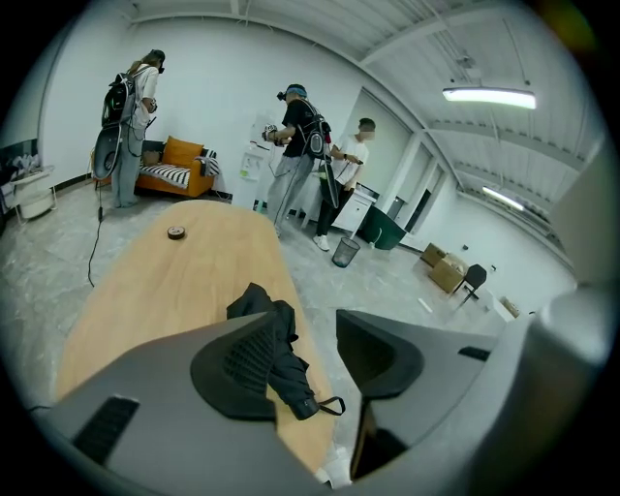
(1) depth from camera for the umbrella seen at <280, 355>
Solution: 0.2 metres.
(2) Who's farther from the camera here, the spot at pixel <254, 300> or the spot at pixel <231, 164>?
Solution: The spot at pixel <231, 164>.
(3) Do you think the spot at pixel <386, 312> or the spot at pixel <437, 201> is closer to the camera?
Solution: The spot at pixel <386, 312>.
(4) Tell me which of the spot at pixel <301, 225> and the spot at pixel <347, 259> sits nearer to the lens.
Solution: The spot at pixel <347, 259>.
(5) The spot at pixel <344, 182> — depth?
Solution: 1.6 metres.
